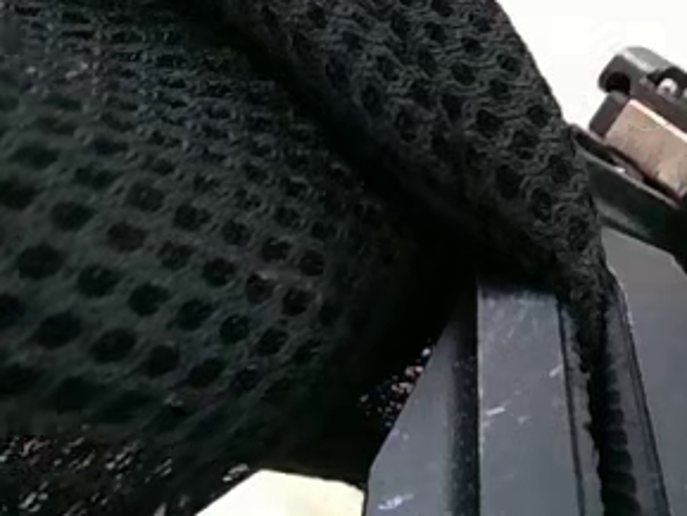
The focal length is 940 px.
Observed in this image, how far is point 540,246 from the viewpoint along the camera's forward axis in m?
0.08

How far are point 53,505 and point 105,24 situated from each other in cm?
4.1

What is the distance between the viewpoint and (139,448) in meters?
0.08

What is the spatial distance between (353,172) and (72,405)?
0.098 ft

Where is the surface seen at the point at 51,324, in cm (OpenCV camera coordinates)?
(-2.1, 0.5, 7.3)

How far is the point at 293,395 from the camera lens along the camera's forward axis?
0.08 metres

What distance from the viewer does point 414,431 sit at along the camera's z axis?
0.07 meters

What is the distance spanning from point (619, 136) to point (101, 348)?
0.08 m

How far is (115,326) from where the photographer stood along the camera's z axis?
0.07 meters

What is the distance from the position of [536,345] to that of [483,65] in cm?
2.7

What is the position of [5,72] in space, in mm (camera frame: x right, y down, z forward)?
(-27, -15, 81)

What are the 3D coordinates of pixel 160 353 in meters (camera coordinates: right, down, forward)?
(-0.014, 0.007, 0.076)

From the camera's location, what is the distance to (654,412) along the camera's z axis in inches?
2.58

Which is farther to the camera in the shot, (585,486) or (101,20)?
(101,20)

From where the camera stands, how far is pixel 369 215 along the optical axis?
0.276 feet

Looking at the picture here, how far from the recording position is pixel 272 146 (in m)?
0.08

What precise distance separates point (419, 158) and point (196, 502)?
35mm

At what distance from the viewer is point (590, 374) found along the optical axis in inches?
2.85
